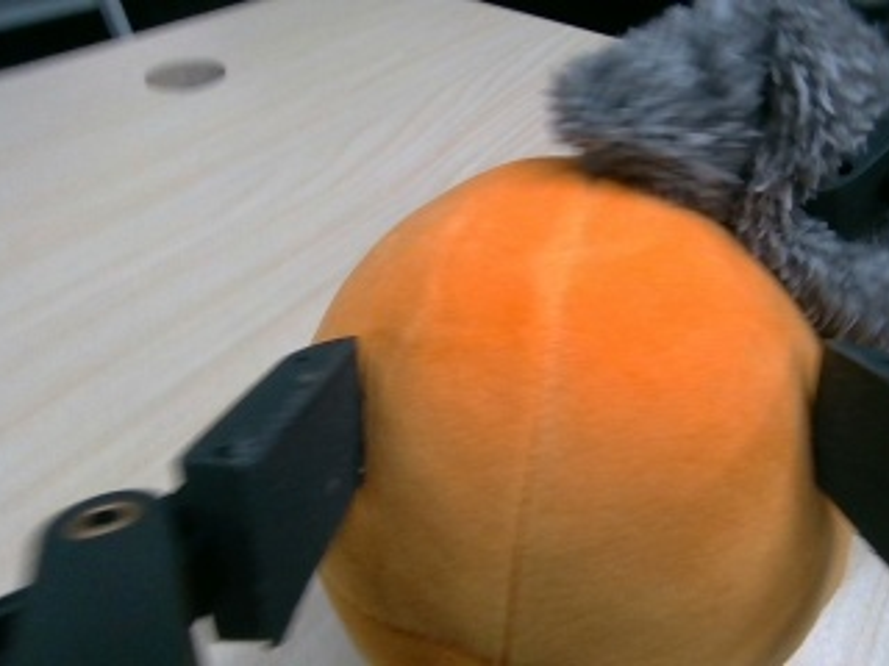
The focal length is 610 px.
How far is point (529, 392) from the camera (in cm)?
8.0
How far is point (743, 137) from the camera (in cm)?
10.7
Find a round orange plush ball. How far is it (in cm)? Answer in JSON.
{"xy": [593, 523], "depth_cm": 7.8}
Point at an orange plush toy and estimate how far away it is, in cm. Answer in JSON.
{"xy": [587, 312], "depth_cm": 8.3}
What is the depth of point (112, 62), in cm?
40.7
